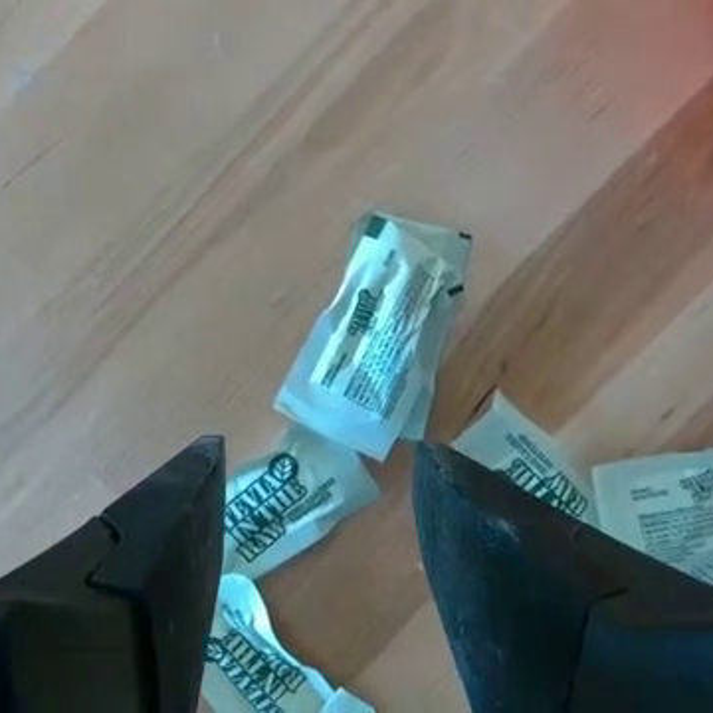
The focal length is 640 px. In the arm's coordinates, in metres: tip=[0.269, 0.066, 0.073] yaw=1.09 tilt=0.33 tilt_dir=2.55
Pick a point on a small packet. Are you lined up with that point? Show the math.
Small packet: at (298, 488)
Where the gripper would land: (297, 425)
Error right in the image ~ 0.000 m
Error up in the image ~ -0.018 m
Image right, in the arm's axes = (cos(yaw), sin(yaw)) = (cos(1.09), sin(1.09)) = (0.462, 0.887)
Image up, in the arm's axes = (-sin(yaw), cos(yaw)) = (-0.887, 0.462)
Move = error right * image right + error up * image up = 0.000 * (0.462, 0.887) + (-0.018) * (-0.887, 0.462) = (0.016, -0.008) m
New position = tip + move = (0.269, 0.066) + (0.016, -0.008) = (0.285, 0.058) m
Length of the move = sqrt(0.016**2 + (-0.008)**2) = 0.018 m
Lined up (within 0.02 m)? 0.018 < 0.02, so yes
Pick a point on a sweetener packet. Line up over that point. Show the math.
Sweetener packet: at (686, 504)
Where the gripper would land: (297, 425)
Error right in the image ~ 0.111 m
Error up in the image ~ -0.023 m
Image right, in the arm's axes = (cos(yaw), sin(yaw)) = (cos(1.09), sin(1.09)) = (0.462, 0.887)
Image up, in the arm's axes = (-sin(yaw), cos(yaw)) = (-0.887, 0.462)
Move = error right * image right + error up * image up = 0.111 * (0.462, 0.887) + (-0.023) * (-0.887, 0.462) = (0.072, 0.088) m
New position = tip + move = (0.269, 0.066) + (0.072, 0.088) = (0.341, 0.154) m
Length of the move = sqrt(0.072**2 + 0.088**2) = 0.114 m
Lined up already (within 0.02 m)? 0.114 >= 0.02, so no
